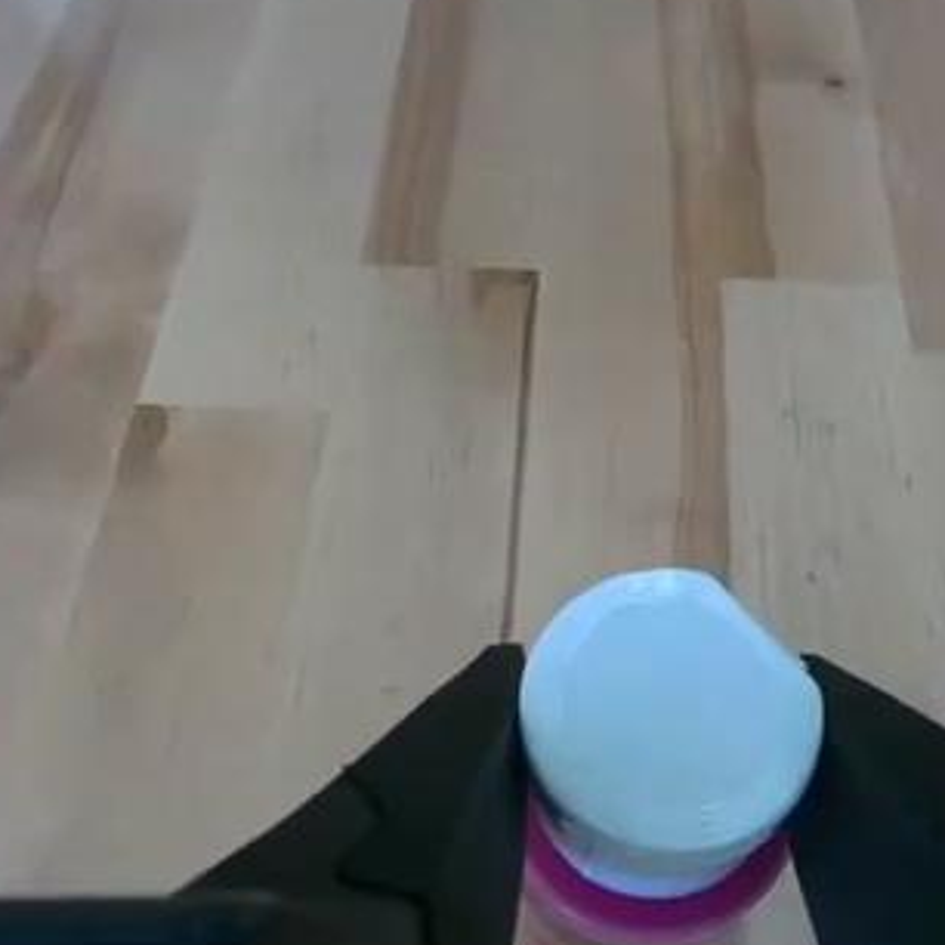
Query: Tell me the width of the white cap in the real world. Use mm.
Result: 26
